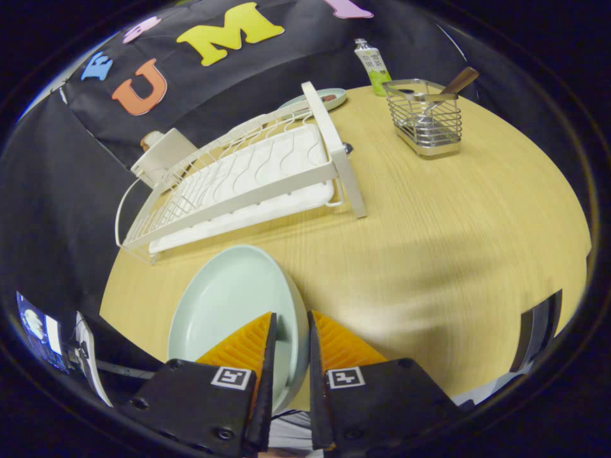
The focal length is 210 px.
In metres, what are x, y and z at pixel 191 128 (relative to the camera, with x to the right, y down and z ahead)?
(-0.477, -0.503, 0.673)

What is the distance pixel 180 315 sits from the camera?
197 millimetres

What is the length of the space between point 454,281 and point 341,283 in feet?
0.329

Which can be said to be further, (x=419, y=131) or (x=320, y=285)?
(x=419, y=131)

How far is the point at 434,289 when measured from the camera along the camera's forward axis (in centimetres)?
13.4

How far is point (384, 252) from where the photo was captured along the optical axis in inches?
6.84

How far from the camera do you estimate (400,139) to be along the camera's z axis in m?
0.275

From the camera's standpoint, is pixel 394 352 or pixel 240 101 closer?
pixel 394 352

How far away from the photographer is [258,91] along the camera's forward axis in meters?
0.585

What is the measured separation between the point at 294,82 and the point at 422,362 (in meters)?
0.875

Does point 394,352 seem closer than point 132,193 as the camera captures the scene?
Yes

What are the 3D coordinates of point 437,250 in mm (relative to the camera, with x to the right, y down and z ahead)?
(117, 21, 153)

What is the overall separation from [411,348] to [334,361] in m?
0.078

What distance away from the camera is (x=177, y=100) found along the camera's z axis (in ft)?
1.770

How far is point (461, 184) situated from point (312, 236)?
0.631 ft

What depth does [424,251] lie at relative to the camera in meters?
0.158

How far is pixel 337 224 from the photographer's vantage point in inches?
8.38

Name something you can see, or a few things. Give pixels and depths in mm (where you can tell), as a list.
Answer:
- spoon [454,86]
- counter [454,254]: 144 mm
- rack [237,184]: 335 mm
- plate [228,305]: 191 mm
- basket [428,121]
- bottle [372,63]
